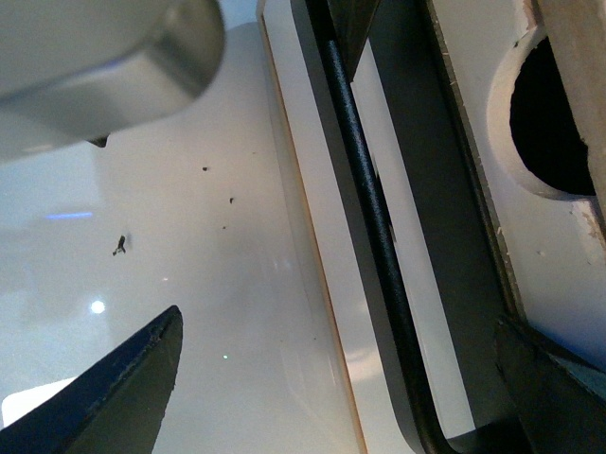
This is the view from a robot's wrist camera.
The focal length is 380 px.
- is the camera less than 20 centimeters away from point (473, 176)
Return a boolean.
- True
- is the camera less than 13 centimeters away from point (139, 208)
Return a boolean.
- False
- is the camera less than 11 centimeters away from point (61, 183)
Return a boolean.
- False
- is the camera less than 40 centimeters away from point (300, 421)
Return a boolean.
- True
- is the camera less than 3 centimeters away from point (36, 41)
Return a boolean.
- False
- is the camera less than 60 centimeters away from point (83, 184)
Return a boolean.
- True
